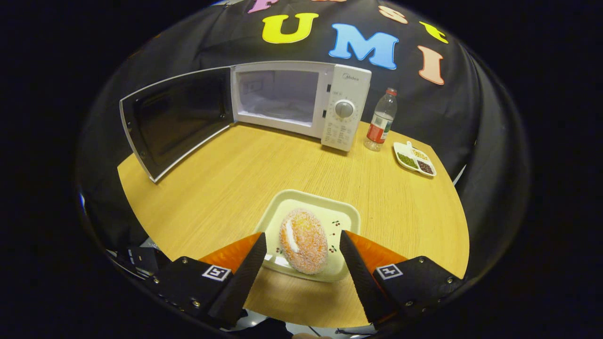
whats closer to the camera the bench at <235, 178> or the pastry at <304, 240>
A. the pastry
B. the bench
A. the pastry

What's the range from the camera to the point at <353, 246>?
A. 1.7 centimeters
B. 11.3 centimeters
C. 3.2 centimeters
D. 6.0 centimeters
B. 11.3 centimeters

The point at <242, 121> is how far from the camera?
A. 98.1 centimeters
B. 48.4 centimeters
B. 48.4 centimeters

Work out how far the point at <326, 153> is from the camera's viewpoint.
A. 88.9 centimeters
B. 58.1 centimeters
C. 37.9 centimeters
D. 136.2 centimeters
C. 37.9 centimeters

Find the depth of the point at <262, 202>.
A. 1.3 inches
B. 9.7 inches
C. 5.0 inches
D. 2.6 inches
B. 9.7 inches

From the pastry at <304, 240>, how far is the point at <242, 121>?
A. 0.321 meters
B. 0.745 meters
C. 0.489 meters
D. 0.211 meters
C. 0.489 meters

